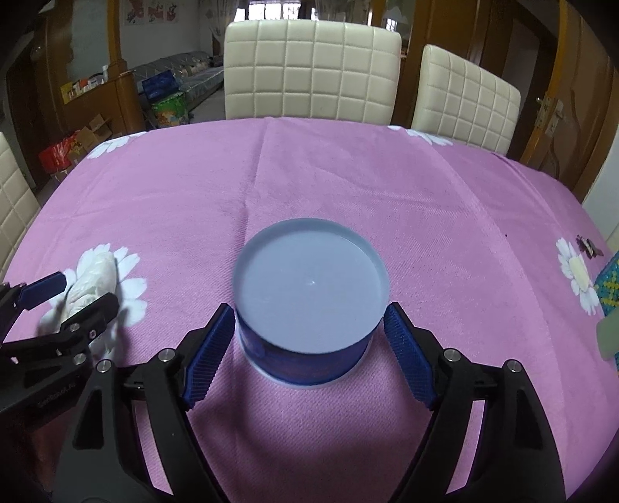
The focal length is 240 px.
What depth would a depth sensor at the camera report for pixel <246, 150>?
270 mm
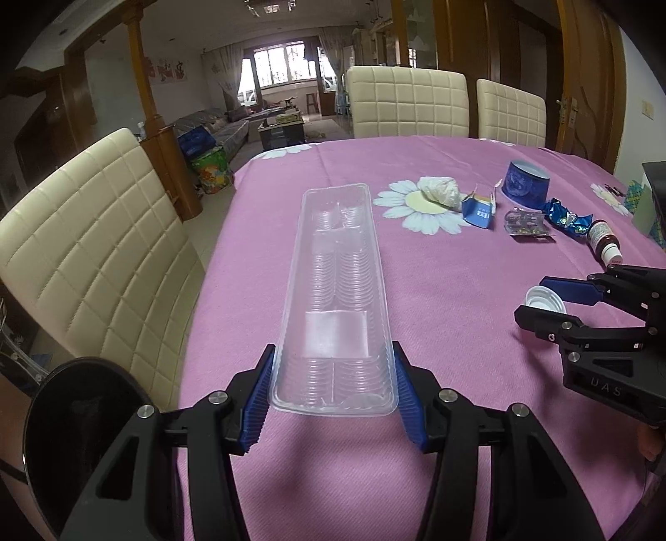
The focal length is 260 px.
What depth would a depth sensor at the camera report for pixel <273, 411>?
145 mm
